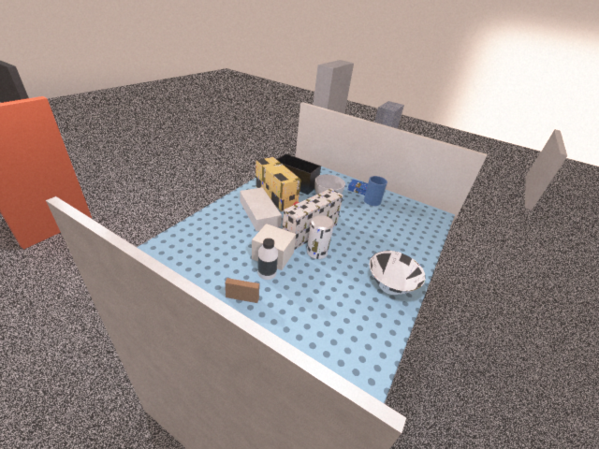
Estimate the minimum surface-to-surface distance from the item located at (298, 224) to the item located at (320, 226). About 0.02 meters
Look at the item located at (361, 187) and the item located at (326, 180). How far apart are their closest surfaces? About 0.04 meters
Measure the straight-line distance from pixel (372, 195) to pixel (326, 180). About 0.20 meters
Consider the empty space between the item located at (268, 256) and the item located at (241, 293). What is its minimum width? About 0.07 meters
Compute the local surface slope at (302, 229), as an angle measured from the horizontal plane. About 90°
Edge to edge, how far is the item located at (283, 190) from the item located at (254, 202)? About 0.02 meters
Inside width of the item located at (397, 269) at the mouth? About 0.15 meters
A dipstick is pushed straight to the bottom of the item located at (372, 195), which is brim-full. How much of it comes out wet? About 0.09 meters
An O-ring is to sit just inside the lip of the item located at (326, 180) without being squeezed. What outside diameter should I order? About 0.11 meters
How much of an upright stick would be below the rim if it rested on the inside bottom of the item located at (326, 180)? About 0.05 meters
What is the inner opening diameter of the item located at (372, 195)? About 0.06 meters
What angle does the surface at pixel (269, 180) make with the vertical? About 1°
